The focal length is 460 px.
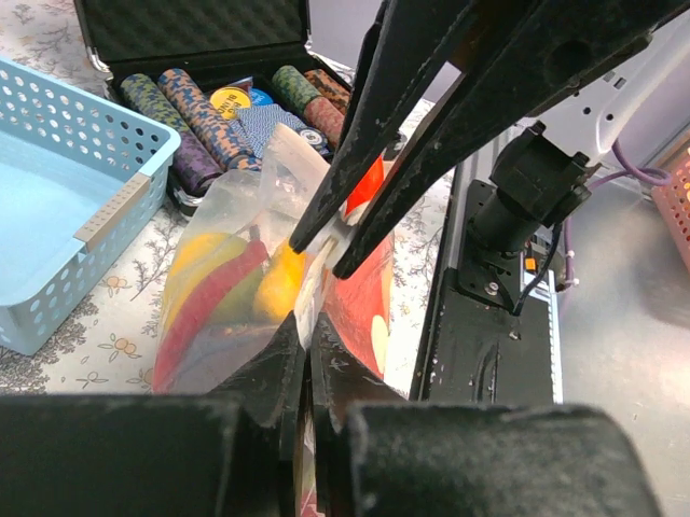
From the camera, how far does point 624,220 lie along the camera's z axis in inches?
27.06

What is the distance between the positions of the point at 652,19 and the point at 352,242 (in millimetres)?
77

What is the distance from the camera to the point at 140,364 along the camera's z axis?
343 mm

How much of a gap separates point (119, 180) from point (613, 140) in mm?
458

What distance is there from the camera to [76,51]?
0.562 m

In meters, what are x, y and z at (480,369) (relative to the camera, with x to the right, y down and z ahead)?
(0.125, 0.104, 0.438)

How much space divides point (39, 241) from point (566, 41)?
0.420 metres

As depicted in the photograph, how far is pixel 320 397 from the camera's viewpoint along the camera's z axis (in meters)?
0.079

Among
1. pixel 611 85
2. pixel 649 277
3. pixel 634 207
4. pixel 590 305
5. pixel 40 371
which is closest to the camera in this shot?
pixel 40 371

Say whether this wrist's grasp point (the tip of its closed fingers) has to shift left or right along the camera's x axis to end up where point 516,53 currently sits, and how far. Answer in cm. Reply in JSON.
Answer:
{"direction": "right", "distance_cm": 4.6}

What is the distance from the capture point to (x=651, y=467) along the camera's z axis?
1.398ft

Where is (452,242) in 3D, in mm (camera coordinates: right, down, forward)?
(121, -18, 537)

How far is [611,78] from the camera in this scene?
39.2 cm

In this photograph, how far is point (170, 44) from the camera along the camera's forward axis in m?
0.540

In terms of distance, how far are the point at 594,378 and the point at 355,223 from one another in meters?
0.444

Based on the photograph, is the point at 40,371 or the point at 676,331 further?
the point at 676,331

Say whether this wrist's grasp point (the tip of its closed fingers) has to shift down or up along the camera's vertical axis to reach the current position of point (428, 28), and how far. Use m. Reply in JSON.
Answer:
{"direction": "up", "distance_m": 0.067}

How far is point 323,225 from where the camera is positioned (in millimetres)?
127

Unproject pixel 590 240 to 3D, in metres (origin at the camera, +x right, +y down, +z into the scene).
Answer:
(0.321, -0.023, 0.628)

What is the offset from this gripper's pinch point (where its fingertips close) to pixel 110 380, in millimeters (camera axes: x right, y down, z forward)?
(-161, 70, 180)

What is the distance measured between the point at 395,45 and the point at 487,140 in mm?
29

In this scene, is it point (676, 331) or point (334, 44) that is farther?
point (334, 44)

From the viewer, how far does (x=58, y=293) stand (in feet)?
1.022

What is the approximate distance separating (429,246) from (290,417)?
0.472 metres

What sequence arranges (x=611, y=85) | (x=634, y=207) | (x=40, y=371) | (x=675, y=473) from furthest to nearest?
(x=634, y=207) → (x=675, y=473) → (x=611, y=85) → (x=40, y=371)

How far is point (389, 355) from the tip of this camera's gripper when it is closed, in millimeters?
284

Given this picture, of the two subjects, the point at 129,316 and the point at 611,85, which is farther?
the point at 611,85
